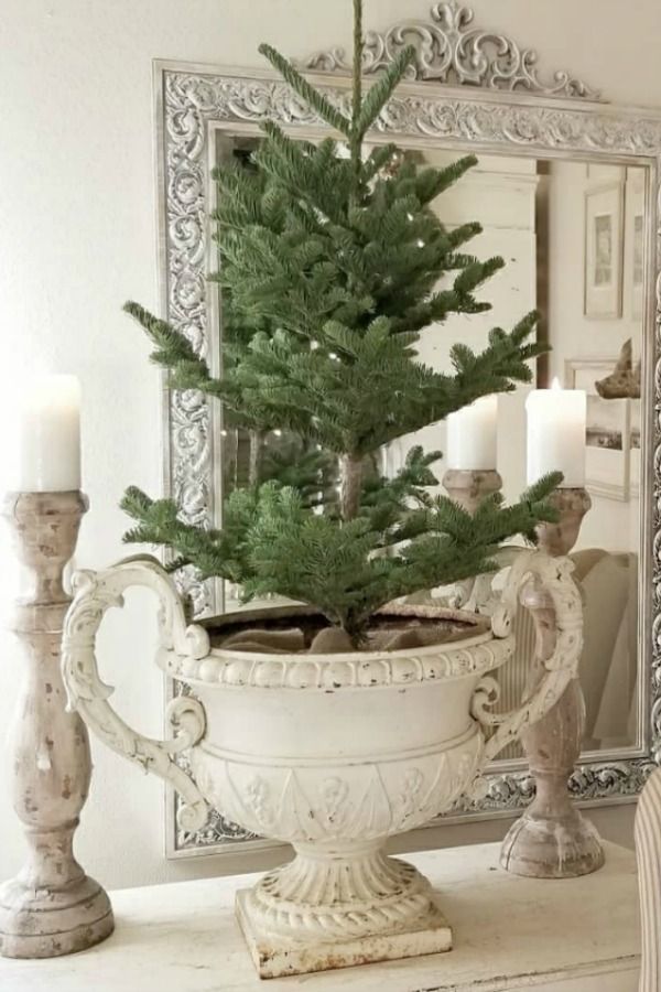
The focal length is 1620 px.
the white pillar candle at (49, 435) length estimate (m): 0.13
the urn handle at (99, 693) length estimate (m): 0.29
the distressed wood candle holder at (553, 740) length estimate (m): 0.48
